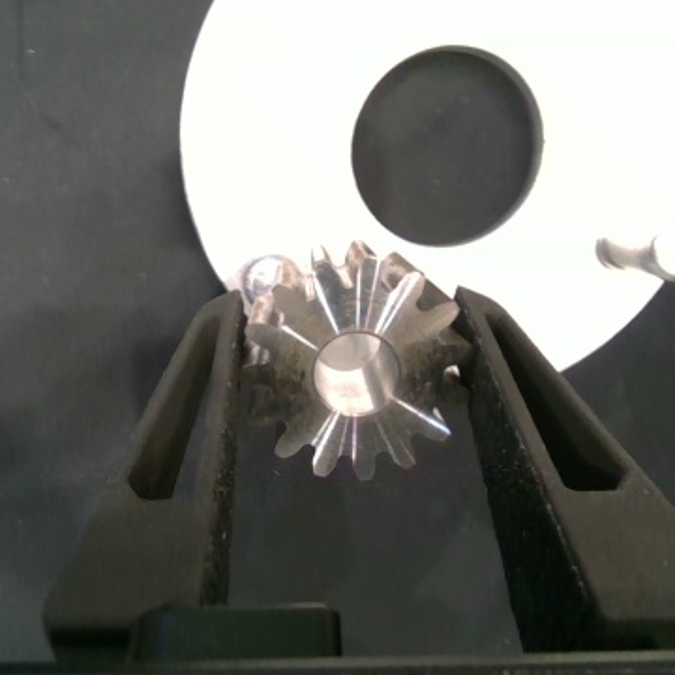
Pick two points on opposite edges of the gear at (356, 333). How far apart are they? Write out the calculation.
True size: about 4.3 cm
Opposite edges: (352, 246), (364, 478)
Size in the image = sqrt((364 - 352)^2 + (478 - 246)^2) = 232 px
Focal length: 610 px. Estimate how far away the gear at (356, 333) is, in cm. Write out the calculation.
Depth = focal length * true size / size in the image = 610 * 4.3 / 232 = 11.3 cm
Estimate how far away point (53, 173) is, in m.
0.166
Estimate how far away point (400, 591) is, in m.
0.195
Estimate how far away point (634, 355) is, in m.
0.173
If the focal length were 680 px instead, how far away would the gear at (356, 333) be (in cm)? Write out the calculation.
Depth = focal length * true size / size in the image = 680 * 4.3 / 232 = 12.6 cm
